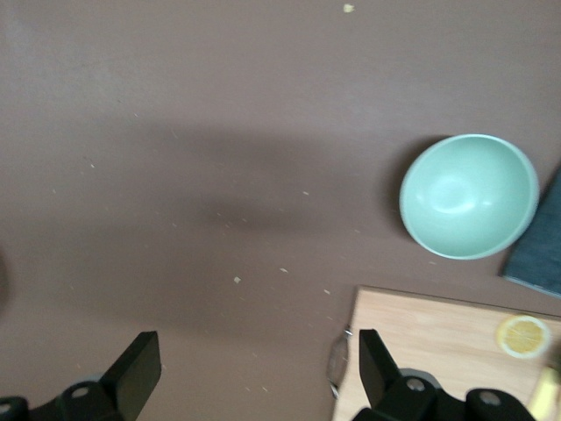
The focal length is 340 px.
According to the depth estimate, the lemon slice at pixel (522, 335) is 41.9 cm from the camera.
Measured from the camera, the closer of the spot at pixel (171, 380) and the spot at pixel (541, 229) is the spot at pixel (541, 229).
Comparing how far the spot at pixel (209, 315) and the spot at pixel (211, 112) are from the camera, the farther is the spot at pixel (209, 315).
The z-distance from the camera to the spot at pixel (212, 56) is 40.5 cm.
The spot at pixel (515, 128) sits 38.2 cm from the camera.
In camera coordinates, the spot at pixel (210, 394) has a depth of 51.8 cm.
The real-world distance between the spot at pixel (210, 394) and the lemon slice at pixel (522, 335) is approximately 44.0 cm.
